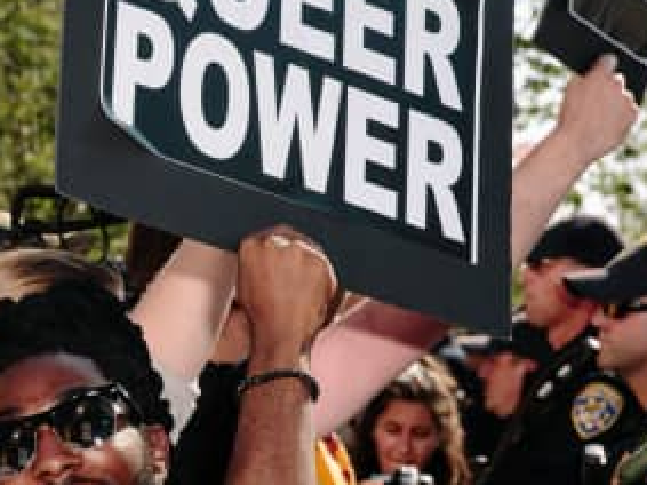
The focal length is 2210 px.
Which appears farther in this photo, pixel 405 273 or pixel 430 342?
pixel 430 342

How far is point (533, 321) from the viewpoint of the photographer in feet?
29.6

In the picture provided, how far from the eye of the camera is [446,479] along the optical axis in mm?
8793

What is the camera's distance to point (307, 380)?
10.5 feet

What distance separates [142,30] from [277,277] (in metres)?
0.40

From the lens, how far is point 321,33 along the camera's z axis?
331 centimetres

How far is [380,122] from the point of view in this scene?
3.35m

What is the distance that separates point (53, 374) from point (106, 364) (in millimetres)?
87

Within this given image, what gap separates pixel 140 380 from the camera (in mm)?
3439

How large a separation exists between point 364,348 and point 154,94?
53.7 inches

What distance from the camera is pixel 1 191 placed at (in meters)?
25.7

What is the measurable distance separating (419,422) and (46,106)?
1535 cm

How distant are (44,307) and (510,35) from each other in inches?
33.7

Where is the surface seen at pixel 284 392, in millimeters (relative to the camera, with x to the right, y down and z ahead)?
(-56, 214, 3166)

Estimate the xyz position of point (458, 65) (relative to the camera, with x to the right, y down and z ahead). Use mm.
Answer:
(210, -277, 3489)

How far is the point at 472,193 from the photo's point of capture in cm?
347

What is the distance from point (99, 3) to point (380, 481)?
4.68 m

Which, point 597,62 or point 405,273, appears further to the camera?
point 597,62

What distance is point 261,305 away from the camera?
3155 mm

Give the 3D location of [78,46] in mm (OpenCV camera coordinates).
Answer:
(-332, -267, 2998)

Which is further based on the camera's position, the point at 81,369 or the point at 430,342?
the point at 430,342
